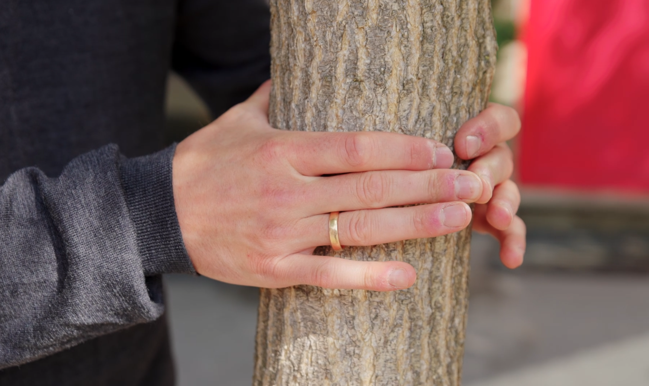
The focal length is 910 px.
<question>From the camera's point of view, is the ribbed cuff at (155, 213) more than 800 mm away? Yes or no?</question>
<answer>no</answer>
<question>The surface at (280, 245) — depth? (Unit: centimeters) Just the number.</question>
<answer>52.2</answer>
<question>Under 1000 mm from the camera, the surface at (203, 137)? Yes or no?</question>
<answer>yes</answer>
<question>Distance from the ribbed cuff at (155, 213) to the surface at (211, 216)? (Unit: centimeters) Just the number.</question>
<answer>3.3</answer>
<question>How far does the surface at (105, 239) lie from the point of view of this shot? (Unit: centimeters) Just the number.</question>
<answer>52.2</answer>
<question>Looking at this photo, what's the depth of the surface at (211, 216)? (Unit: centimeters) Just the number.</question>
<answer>52.7</answer>
